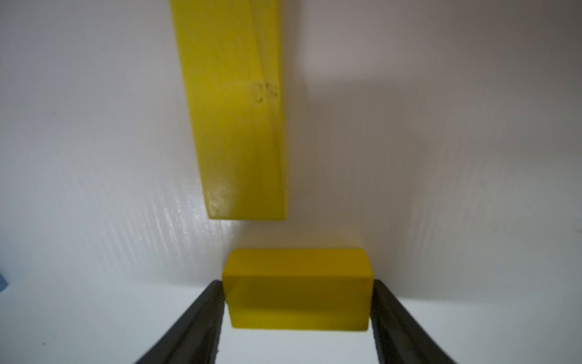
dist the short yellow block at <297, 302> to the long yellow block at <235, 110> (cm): 7.3
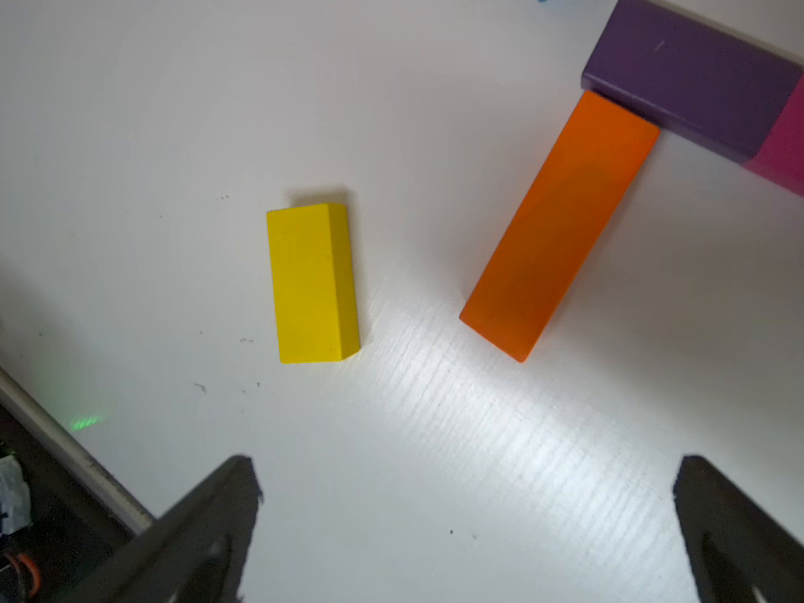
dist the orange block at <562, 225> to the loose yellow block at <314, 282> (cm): 10.0
